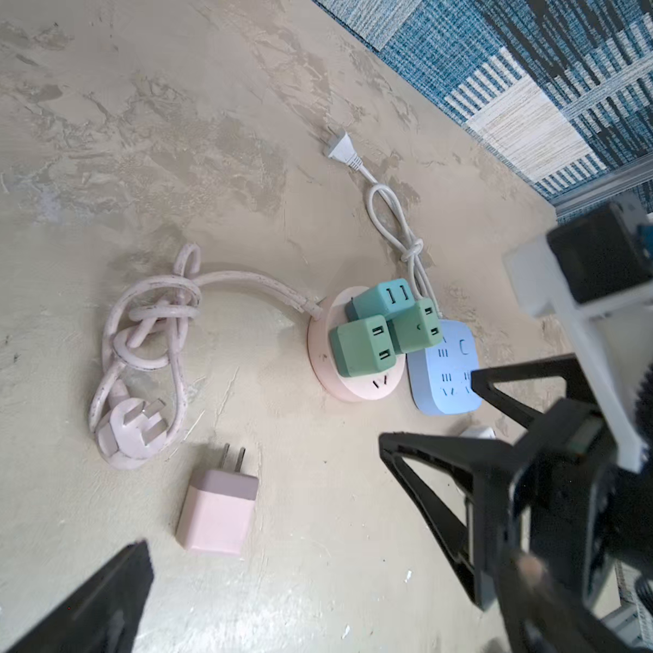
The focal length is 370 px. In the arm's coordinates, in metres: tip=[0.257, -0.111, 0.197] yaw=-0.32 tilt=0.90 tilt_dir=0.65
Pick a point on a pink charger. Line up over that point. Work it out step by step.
Pink charger: at (222, 493)
Where the gripper would land: (152, 457)
Gap right in the picture ~ 0.039 m
Gap up in the picture ~ -0.021 m
Picture right, in the arm's axes = (cos(yaw), sin(yaw)) = (cos(-0.32), sin(-0.32)) = (0.949, -0.315)
Picture up, in the arm's axes = (-sin(yaw), cos(yaw)) = (0.315, 0.949)
Move = gap right * picture right + gap up * picture up = 0.039 * (0.949, -0.315) + (-0.021) * (0.315, 0.949) = (0.030, -0.032) m
Goal = tip + move = (0.257, -0.111) + (0.030, -0.032) = (0.287, -0.143) m
Distance to move = sqrt(0.030**2 + (-0.032)**2) = 0.044 m
Lined up before the move (within 0.02 m)? 0.044 >= 0.02, so no
